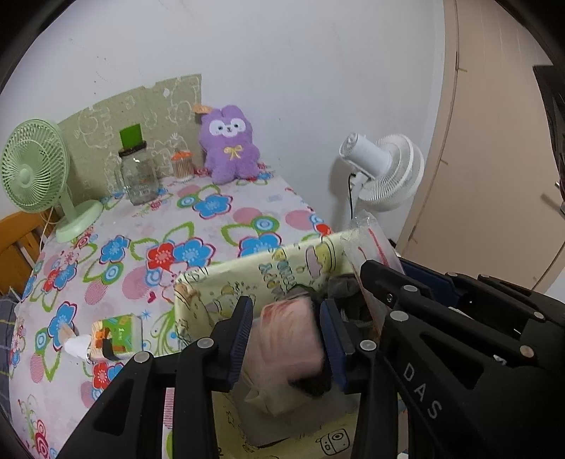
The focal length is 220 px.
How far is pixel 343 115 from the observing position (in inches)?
25.49

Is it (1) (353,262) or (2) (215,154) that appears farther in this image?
(2) (215,154)

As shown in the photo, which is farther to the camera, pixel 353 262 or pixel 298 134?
pixel 298 134

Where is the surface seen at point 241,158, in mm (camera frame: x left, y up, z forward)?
(102, 209, 474)

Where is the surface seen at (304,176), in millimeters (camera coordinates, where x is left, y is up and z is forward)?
(-71, 255, 757)

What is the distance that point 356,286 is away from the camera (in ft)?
0.564

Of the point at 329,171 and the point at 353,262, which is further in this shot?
the point at 329,171

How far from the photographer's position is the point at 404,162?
0.553 meters

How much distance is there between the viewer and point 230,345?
7.8 cm

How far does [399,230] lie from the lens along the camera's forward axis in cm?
124.6

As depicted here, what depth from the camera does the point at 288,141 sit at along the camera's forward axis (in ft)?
2.112

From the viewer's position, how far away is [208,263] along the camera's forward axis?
11.98 inches

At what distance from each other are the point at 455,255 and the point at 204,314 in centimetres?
116.0

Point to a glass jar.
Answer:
[138, 177]

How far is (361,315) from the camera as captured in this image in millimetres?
174

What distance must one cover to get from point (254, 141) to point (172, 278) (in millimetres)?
491

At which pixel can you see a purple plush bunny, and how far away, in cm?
[228, 145], 45.9 cm

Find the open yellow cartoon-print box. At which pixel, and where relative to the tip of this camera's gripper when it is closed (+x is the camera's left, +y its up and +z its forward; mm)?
(254, 275), offset (25, 10, 52)

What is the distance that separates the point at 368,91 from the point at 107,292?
939mm

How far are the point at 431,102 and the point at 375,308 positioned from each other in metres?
1.158
